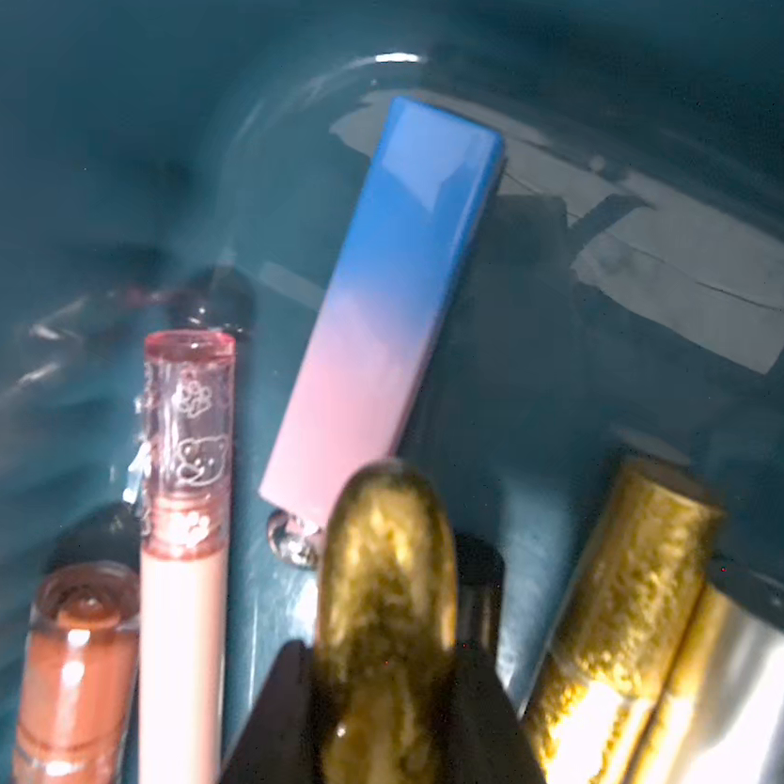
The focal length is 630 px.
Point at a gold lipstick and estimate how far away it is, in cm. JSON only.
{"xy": [384, 650], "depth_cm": 7.5}
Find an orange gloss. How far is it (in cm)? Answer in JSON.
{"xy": [89, 599], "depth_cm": 13.2}
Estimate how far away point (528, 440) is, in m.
0.120
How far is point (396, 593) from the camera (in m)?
0.075
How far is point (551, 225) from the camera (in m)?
0.113
